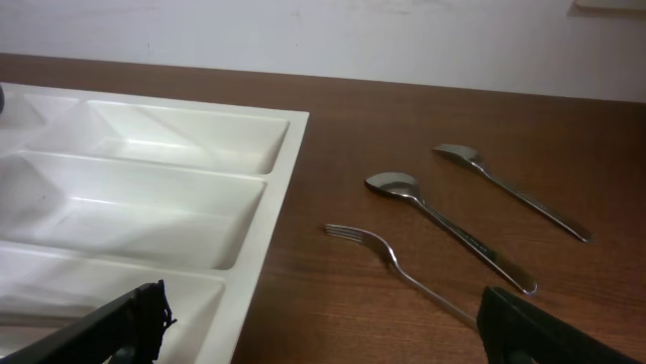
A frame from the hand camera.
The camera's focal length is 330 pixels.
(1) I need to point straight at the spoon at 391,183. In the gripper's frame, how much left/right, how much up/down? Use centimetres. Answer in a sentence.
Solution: The sideways and vertical offset from the gripper's axis to the spoon at 391,183 is 8 centimetres to the right and 8 centimetres down.
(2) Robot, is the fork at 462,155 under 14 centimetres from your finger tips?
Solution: no
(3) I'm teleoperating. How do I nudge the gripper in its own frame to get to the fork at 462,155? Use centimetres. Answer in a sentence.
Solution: The hand-frame displacement from the fingertips to the fork at 462,155 is 17 centimetres to the right, 7 centimetres down and 31 centimetres forward.
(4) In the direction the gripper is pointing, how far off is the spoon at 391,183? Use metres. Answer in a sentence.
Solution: The gripper's remaining advance to be level with the spoon at 391,183 is 0.25 metres.
